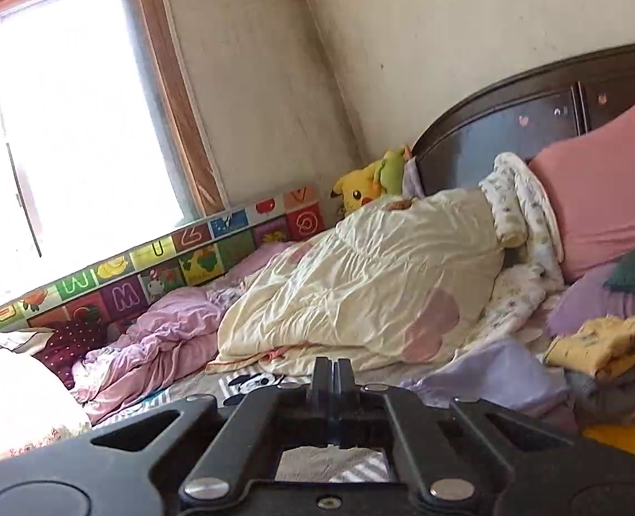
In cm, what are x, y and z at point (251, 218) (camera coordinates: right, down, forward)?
(-27.3, -16.5, 169.7)

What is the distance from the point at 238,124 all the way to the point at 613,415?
167.0 centimetres

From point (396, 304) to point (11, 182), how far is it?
157.9 cm

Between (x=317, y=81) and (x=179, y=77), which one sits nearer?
(x=179, y=77)

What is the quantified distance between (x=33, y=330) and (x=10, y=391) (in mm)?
465

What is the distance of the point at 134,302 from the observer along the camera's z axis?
1.52 metres

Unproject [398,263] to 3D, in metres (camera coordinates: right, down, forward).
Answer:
(0.184, 0.011, 0.932)

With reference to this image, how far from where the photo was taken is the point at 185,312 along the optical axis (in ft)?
4.31

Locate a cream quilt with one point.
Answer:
(368,292)

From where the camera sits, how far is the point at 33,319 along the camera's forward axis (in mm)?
1319

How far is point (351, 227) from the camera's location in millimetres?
1117

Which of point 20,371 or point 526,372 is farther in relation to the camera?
point 20,371

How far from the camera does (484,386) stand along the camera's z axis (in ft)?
1.55

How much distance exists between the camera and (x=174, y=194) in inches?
66.60

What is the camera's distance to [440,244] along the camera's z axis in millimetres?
949

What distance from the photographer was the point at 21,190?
1373mm

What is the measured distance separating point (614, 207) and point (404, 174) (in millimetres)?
846

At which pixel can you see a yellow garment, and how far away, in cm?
[606,348], 39.4 cm

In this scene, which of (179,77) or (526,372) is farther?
(179,77)
